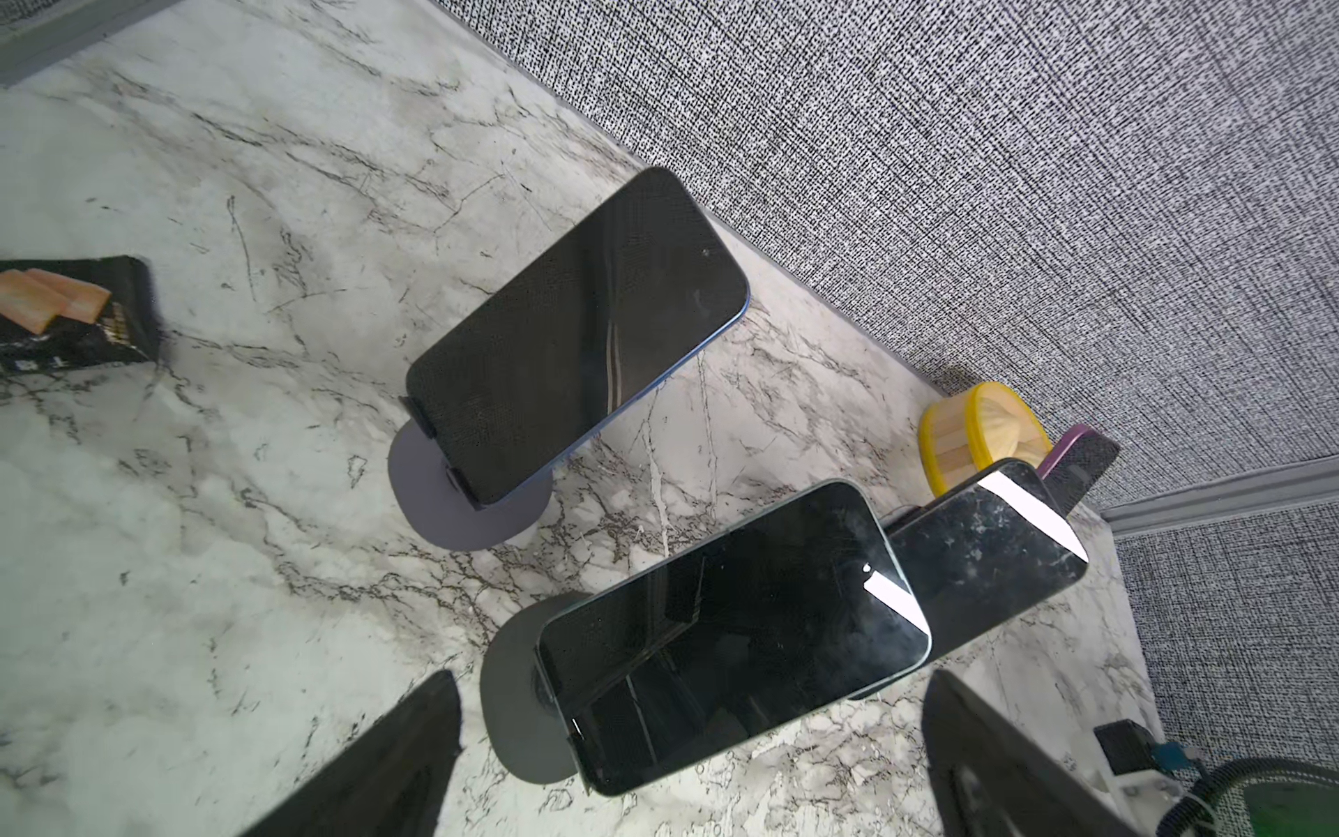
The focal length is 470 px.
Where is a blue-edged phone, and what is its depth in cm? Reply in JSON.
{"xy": [630, 294], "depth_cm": 19.0}
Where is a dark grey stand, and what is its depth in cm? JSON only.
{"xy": [462, 527], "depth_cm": 24.9}
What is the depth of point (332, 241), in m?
0.265
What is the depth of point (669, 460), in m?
0.333
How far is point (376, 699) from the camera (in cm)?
20.8
